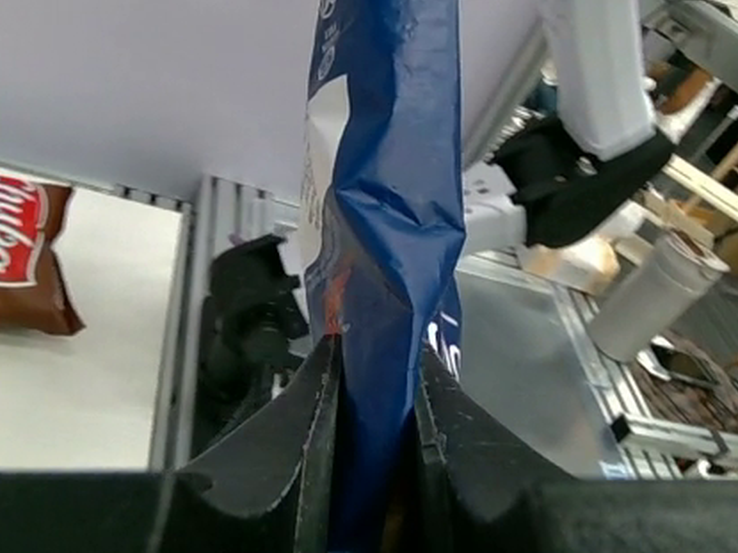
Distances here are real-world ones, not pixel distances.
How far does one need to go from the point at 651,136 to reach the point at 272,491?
1.697 feet

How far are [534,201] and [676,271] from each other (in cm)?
40.3

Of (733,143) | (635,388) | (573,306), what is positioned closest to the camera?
(635,388)

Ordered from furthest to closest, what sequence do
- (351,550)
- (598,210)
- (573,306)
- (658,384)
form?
1. (658,384)
2. (573,306)
3. (598,210)
4. (351,550)

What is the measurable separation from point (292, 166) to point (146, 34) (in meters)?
0.23

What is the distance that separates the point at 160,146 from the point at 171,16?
0.16 meters

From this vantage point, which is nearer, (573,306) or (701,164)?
(573,306)

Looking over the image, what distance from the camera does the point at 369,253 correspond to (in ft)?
0.38

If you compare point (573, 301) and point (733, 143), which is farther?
point (733, 143)

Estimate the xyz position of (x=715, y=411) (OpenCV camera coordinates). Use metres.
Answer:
(0.583, 0.227, 1.147)

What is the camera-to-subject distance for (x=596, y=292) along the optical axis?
1039 mm

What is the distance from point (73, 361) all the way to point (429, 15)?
545 mm

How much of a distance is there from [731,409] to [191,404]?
96.6 centimetres

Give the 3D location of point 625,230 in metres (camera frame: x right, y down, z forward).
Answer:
(0.374, -0.068, 0.998)

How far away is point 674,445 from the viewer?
0.82 m

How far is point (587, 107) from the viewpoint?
49.0 centimetres

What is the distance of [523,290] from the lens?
0.97 meters

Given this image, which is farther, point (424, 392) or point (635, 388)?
point (635, 388)

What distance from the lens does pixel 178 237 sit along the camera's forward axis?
2.491ft

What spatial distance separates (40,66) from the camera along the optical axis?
2.400ft

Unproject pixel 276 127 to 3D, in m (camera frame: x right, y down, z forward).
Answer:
(-0.109, -0.178, 0.822)

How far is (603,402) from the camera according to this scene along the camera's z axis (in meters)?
0.86

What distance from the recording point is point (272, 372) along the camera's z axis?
578mm
